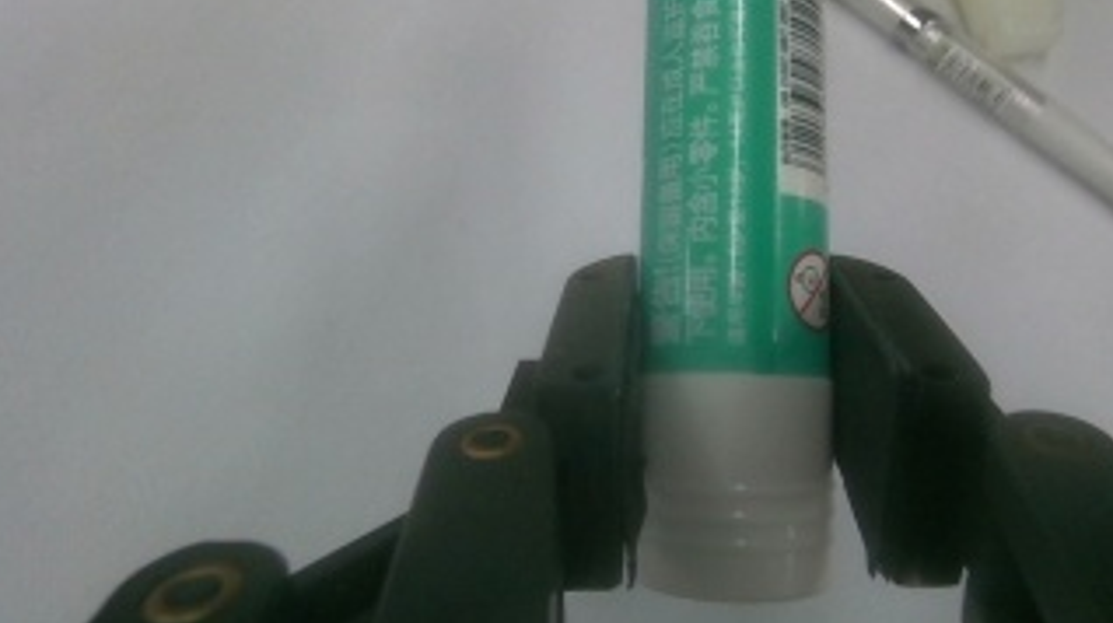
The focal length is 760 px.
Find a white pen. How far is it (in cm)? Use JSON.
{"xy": [1037, 120], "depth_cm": 19.7}
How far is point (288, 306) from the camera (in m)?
0.157
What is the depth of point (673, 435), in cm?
9.0
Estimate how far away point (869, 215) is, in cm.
18.9
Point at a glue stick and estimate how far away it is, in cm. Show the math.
Pixel: (736, 390)
Edges: (642, 226), (824, 228)
Size in the image = sqrt((824 - 642)^2 + (228 - 226)^2) = 182 px
Physical size ≈ 2.3 cm
Depth = focal length * physical size / size in the image = 760 * 2.3 / 182 = 9.6 cm
